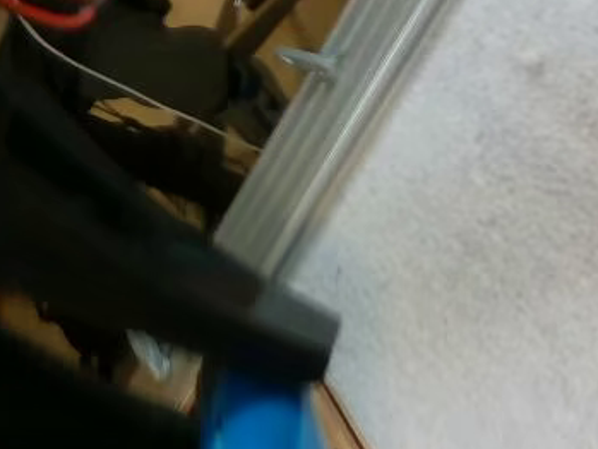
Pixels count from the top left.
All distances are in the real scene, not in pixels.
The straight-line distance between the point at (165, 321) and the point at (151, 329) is 0.2 centimetres.
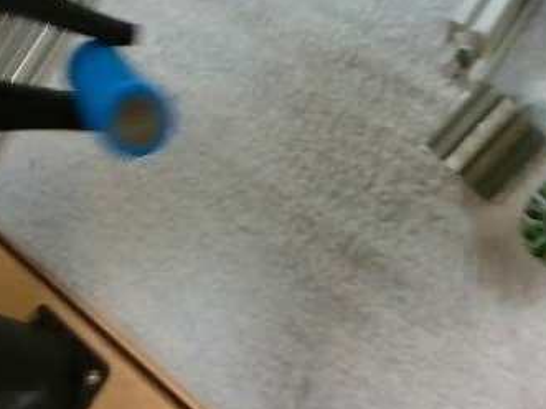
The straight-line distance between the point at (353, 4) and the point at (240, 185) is 11.8 centimetres.
